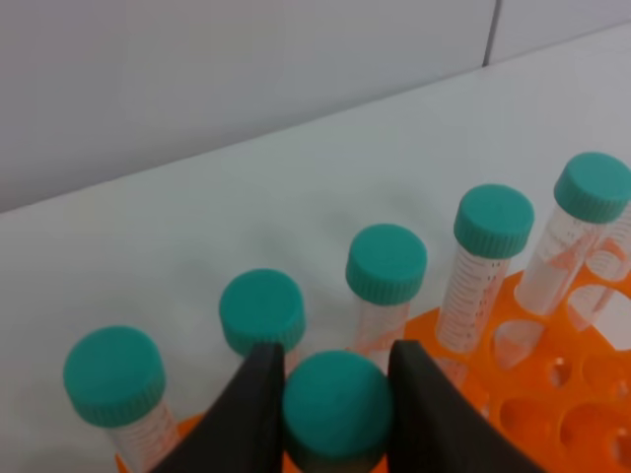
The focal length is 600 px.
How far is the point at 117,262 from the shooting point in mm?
303

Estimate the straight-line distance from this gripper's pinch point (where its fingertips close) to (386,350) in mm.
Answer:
67

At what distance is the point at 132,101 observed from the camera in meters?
0.34

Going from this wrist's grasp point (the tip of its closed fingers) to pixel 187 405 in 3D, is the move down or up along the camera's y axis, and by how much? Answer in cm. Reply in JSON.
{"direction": "down", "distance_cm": 3.8}

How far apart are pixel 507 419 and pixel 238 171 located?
0.695ft

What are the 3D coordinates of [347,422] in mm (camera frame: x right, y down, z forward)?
(5, 31, 103)

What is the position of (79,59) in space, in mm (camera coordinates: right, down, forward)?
(-123, -92, 309)

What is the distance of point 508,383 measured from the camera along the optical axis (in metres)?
0.21

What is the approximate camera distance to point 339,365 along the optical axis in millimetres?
111

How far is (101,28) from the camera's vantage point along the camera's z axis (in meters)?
0.30

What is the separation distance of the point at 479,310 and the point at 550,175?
19.0 cm

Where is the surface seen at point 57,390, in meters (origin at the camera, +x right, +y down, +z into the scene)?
(-0.109, 0.062, 0.249)

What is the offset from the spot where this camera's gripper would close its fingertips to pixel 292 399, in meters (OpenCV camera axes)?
(-0.008, -0.002, -0.018)

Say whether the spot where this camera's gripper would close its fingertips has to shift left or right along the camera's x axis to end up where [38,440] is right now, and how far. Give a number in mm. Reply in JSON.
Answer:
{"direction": "left", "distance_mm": 112}

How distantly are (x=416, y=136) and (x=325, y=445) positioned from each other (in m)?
0.31

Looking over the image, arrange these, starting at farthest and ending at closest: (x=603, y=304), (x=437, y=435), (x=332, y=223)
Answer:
(x=332, y=223) > (x=603, y=304) > (x=437, y=435)

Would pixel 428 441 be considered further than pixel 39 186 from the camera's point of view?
No

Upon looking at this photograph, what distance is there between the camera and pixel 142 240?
0.31 metres

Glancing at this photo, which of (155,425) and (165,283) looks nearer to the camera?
(155,425)

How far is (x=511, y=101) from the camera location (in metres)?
0.42

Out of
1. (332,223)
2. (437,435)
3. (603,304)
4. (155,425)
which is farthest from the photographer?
(332,223)

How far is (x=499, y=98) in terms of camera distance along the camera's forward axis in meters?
0.42

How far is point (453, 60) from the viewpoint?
17.26 inches

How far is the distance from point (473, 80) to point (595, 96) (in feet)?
0.28

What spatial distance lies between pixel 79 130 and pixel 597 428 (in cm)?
29.1
